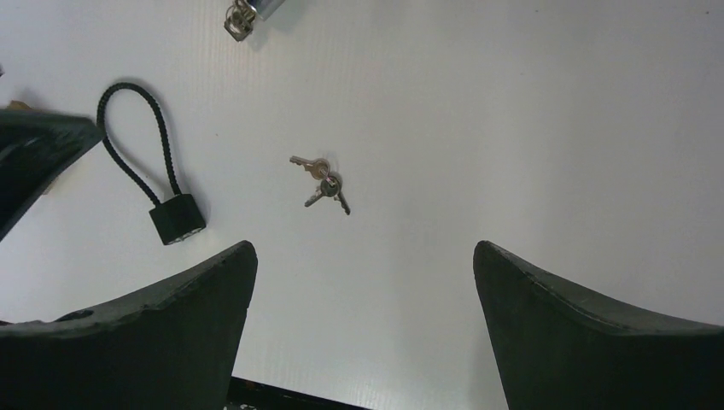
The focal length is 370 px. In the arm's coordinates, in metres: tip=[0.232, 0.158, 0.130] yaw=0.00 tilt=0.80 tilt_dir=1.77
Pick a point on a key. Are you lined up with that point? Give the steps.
Key: pixel (315, 166)
Where the gripper would land, going straight down: (401, 212)
Error right in the image ≈ -0.064 m
Error up in the image ≈ 0.034 m
Image right, in the arm's axes = (cos(yaw), sin(yaw)) = (cos(0.00), sin(0.00)) = (1.000, 0.000)
Image up, in the arm's axes = (-sin(yaw), cos(yaw)) = (0.000, 1.000)
Move = error right * image right + error up * image up = -0.064 * (1.000, 0.000) + 0.034 * (0.000, 1.000) = (-0.064, 0.034) m
Target = tip + move = (0.232, 0.158) + (-0.064, 0.034) = (0.168, 0.192) m
Length of the move = sqrt((-0.064)^2 + 0.034^2) = 0.072 m
Lined up (within 0.02 m)? 0.072 >= 0.02, so no
